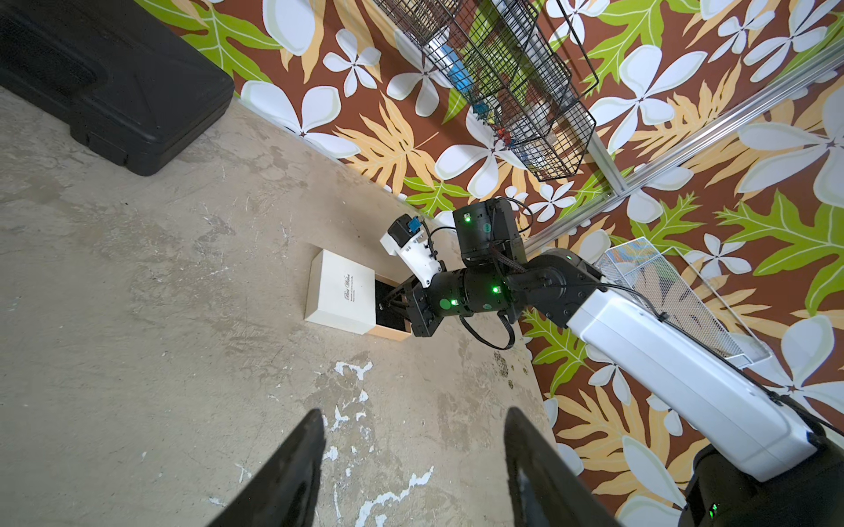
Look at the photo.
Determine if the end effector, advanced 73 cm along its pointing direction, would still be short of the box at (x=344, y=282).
no

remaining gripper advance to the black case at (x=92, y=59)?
The forward distance from the fingertips along the approach axis to the black case at (x=92, y=59) is 28.3 cm.

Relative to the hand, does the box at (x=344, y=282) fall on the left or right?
In the photo, the box at (x=344, y=282) is found to the left of the gripper.

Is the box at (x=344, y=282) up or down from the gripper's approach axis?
In gripper coordinates, pointing straight at the box at (x=344, y=282) requires the gripper to move down.

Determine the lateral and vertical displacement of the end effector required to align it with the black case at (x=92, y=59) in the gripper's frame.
To center the black case at (x=92, y=59) on the tool axis, the gripper moves 32.4 cm left and 12.2 cm up.

